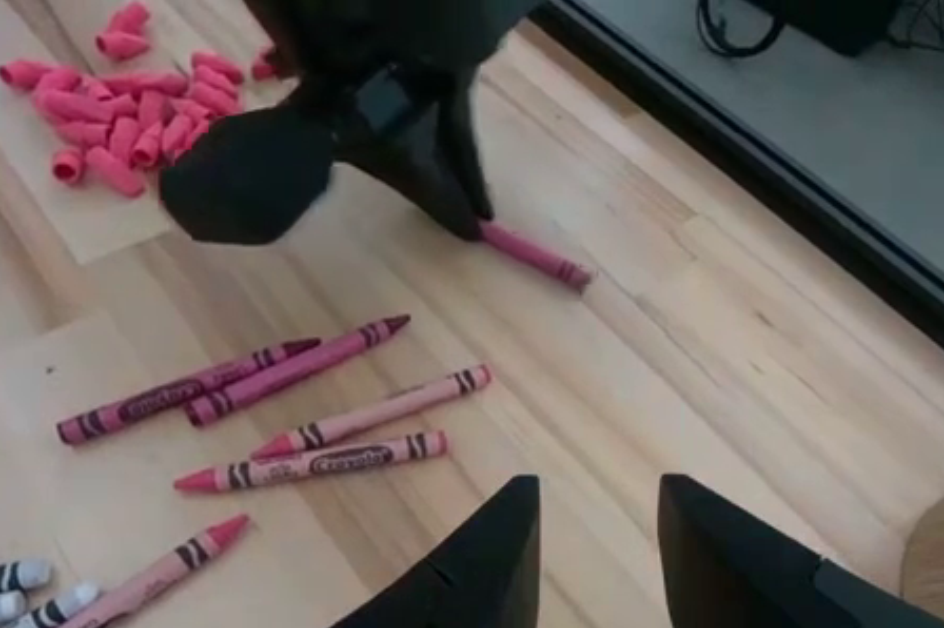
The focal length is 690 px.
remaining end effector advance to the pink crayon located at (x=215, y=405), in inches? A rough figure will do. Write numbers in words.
five inches
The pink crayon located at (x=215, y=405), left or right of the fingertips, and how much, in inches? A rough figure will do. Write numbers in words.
left: five inches
